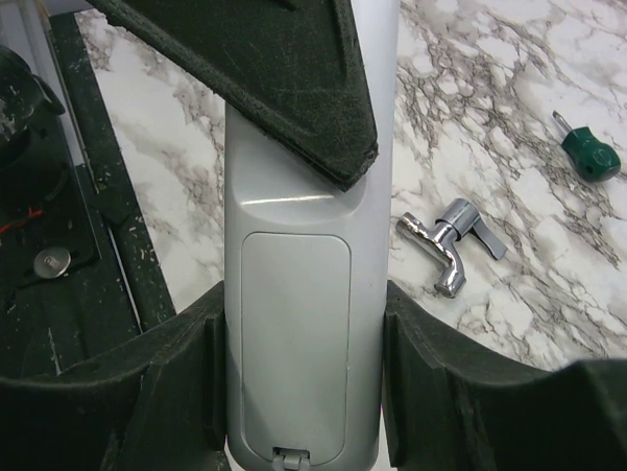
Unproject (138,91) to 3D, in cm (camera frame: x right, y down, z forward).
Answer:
(-19.1, -15.7, 44.9)

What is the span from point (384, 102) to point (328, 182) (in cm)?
2.4

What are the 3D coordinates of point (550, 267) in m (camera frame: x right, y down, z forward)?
(0.217, 0.030, 0.367)

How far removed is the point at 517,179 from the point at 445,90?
5.24 inches

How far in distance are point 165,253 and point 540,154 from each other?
390 millimetres

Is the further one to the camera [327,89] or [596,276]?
[596,276]

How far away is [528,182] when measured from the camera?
409 millimetres

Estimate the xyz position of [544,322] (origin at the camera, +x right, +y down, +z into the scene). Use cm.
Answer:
(19.8, 7.4, 34.4)

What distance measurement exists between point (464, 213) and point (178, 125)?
298mm

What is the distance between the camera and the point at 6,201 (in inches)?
14.20

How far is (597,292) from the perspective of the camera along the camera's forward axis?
0.357 metres

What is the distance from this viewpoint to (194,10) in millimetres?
82

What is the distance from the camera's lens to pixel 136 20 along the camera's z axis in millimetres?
80

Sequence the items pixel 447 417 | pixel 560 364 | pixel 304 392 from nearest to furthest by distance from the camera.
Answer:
pixel 447 417 → pixel 304 392 → pixel 560 364

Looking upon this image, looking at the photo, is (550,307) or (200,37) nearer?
(200,37)

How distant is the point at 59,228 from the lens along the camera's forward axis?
36.6 cm

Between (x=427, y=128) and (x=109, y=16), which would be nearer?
(x=109, y=16)

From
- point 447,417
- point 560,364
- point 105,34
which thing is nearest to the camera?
point 447,417

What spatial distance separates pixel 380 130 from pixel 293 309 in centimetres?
5.0

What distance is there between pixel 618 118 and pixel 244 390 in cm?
53.0

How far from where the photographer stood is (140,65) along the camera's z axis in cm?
46.8

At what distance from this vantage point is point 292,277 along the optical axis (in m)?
0.103

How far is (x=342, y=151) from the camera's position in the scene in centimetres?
8.8
